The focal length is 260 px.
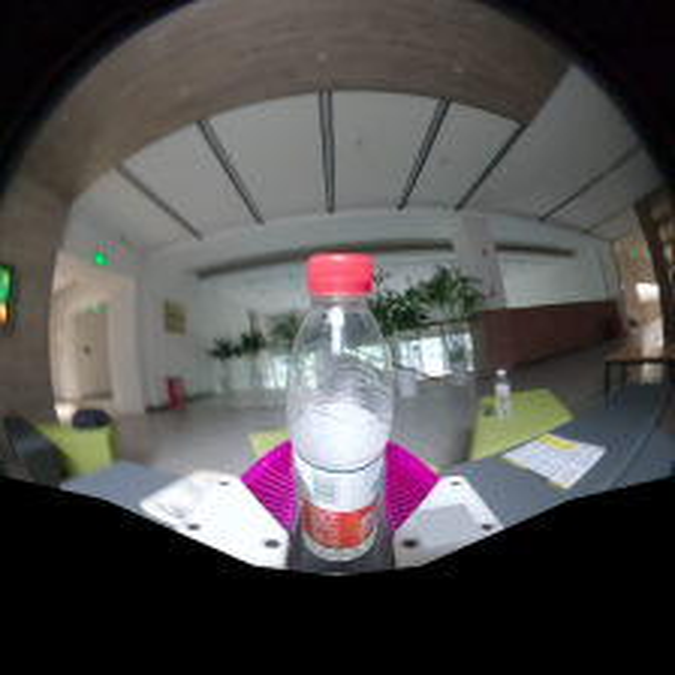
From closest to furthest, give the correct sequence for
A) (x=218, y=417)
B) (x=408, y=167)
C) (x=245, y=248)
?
(x=408, y=167)
(x=218, y=417)
(x=245, y=248)

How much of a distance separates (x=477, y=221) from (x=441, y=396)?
3.268 metres

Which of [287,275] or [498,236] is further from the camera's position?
[287,275]

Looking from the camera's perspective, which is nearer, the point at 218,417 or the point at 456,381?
the point at 218,417

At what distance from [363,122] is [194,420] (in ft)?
14.532

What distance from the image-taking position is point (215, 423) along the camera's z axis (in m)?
3.181

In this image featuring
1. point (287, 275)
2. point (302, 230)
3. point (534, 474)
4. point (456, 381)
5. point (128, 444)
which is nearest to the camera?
point (534, 474)

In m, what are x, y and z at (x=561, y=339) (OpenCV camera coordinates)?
(5.057, 0.053, 4.275)

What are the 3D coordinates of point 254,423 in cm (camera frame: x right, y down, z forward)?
(-107.2, 111.6, 315.3)

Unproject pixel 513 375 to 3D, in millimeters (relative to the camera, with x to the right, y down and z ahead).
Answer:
(3093, 676, 3843)

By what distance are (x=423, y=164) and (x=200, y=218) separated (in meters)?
3.468

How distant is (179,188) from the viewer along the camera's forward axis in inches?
102.51

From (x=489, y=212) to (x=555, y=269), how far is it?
6060mm

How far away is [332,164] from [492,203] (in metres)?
3.030

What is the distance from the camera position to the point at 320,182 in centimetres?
324.2

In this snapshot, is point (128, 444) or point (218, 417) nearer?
point (128, 444)

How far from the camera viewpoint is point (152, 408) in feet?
12.912

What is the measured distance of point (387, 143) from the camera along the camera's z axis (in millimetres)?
2458

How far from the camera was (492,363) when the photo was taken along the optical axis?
159.35 inches

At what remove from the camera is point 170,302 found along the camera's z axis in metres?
4.813

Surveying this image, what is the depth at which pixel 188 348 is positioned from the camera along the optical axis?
5.450 metres

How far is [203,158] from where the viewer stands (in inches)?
86.75

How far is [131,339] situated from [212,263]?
8.419 ft
